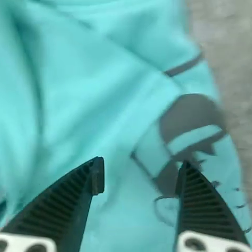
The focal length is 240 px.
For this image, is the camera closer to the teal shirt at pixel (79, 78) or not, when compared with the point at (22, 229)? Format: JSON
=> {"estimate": false}
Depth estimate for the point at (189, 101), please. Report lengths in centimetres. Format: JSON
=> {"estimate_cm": 13.1}
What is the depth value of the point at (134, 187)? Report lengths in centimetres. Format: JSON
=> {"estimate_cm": 15.2}
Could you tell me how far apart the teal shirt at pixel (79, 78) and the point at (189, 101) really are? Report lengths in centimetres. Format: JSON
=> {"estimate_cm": 6.1}
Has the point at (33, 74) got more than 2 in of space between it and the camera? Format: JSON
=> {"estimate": true}
